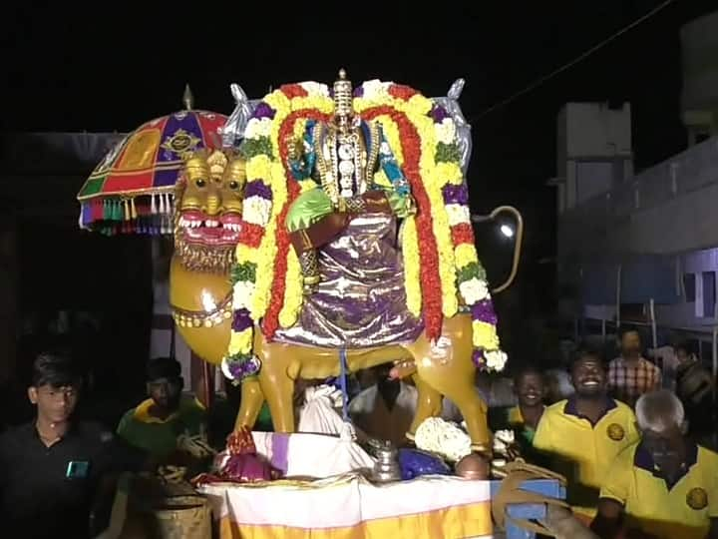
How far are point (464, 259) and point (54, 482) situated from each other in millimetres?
1787

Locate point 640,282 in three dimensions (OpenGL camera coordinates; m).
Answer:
(2.32, -0.11, -8.30)

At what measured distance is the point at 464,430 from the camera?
13.6 ft

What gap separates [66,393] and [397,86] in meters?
1.90

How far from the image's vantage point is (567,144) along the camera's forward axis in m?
10.7

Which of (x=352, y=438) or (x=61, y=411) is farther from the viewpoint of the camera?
(x=352, y=438)

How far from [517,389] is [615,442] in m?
0.70

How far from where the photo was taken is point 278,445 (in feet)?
13.0

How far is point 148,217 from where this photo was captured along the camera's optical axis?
5.21 meters

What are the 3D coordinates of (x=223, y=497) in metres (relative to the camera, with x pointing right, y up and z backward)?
(-0.48, -0.81, -3.57)

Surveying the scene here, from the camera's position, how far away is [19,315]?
312 inches

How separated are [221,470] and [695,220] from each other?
16.5ft

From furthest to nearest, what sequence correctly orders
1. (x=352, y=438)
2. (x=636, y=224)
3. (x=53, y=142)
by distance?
(x=636, y=224), (x=53, y=142), (x=352, y=438)

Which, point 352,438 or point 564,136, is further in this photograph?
point 564,136

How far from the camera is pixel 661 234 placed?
8.58 meters

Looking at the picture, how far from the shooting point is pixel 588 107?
10523 millimetres

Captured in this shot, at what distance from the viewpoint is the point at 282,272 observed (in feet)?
13.1

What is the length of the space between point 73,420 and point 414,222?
1.55 meters

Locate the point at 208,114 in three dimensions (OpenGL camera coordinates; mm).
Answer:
(-718, 742, -4828)

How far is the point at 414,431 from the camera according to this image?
14.5ft

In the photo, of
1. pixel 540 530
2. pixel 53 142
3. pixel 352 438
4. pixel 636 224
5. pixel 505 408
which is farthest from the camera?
pixel 636 224

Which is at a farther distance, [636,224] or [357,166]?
[636,224]

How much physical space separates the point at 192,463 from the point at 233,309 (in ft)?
2.26
